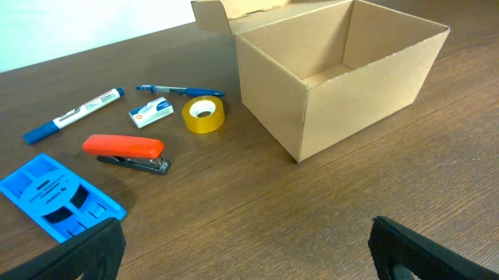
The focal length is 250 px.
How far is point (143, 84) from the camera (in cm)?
41.4
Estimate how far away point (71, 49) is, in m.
0.509
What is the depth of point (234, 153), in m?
0.299
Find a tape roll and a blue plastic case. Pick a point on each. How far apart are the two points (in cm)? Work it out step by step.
Tape roll: at (203, 113), depth ≈ 33.0 cm
Blue plastic case: at (61, 201), depth ≈ 23.6 cm
Gap across the image ≈ 15.0 cm
Depth gap = 33.0 - 23.6 = 9.4 cm
Straight-line distance = sqrt(gap across the image^2 + depth gap^2) = sqrt(15.0^2 + 9.4^2) = 17.7 cm
